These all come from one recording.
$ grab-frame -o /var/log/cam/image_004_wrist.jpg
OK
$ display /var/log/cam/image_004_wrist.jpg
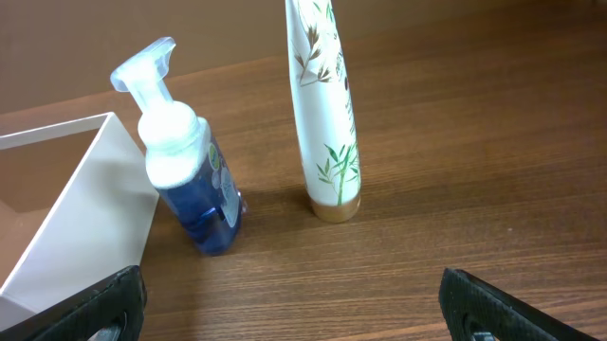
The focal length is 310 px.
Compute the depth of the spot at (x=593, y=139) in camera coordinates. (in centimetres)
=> around 30.6 cm
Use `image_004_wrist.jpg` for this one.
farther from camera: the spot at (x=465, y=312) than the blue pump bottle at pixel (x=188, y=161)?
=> no
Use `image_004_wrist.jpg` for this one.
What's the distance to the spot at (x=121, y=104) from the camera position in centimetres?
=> around 54.6 cm
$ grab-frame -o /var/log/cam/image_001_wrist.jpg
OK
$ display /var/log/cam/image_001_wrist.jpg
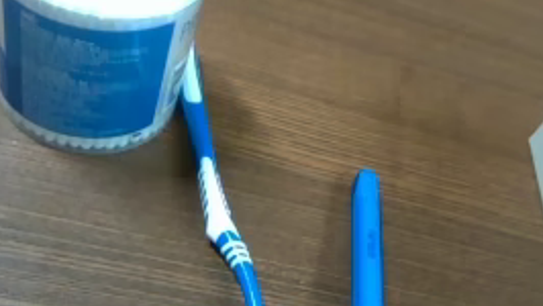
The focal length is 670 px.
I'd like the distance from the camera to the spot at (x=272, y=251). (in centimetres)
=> around 27.1 cm
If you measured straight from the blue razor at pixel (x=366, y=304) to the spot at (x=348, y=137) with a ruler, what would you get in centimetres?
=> around 9.7 cm
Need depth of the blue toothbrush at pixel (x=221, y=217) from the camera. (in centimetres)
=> around 26.7 cm
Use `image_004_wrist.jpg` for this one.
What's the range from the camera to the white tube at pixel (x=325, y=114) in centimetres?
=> around 20.3 cm
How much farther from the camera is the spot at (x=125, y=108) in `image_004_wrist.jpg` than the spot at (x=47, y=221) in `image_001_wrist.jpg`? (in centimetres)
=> 27.7 cm
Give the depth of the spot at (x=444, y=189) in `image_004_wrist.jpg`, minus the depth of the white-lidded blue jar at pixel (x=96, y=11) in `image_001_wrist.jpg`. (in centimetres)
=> 7.0 cm
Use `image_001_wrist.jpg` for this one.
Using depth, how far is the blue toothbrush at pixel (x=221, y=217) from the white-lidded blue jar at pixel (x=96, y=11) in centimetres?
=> around 9.2 cm
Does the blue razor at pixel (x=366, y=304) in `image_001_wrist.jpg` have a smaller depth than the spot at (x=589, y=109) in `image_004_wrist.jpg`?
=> yes
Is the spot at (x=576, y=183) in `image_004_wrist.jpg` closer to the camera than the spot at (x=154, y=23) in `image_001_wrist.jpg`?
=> no
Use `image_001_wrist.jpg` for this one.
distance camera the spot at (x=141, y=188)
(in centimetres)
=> around 27.5 cm
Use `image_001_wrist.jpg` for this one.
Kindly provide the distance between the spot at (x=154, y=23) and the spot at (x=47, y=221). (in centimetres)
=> around 8.5 cm
